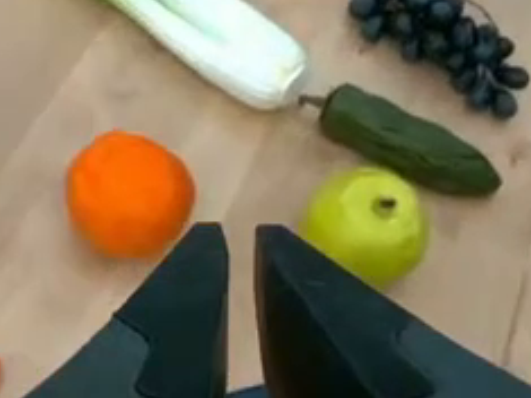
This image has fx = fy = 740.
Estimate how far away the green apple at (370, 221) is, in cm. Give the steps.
True span ~ 6.6 cm
Opposite edges: (321, 188), (420, 255)
Apparent span = sqrt((420 - 321)**2 + (255 - 188)**2) = 120 px
Depth = focal length * true span / apparent span = 740 * 6.6 / 120 = 40.7 cm
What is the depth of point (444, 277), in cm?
46.3
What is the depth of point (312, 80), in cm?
53.1
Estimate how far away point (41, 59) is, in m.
0.518
